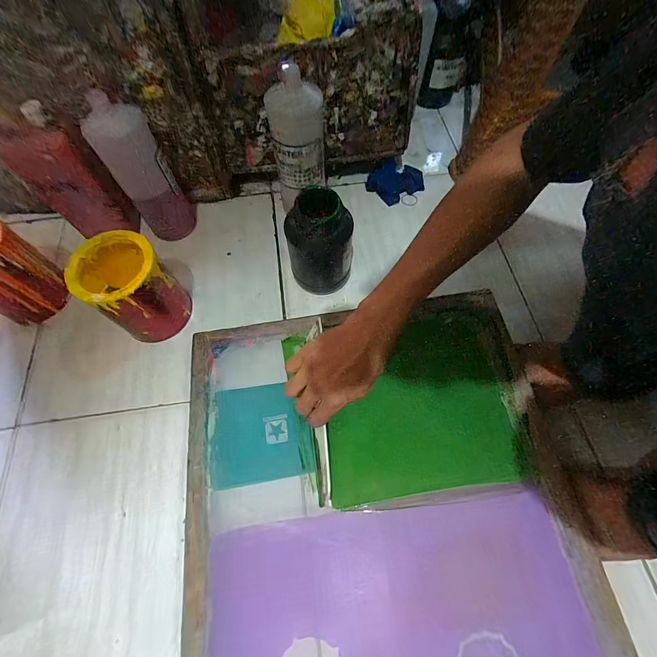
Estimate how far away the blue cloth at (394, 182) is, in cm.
65.6
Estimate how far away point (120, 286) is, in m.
0.433
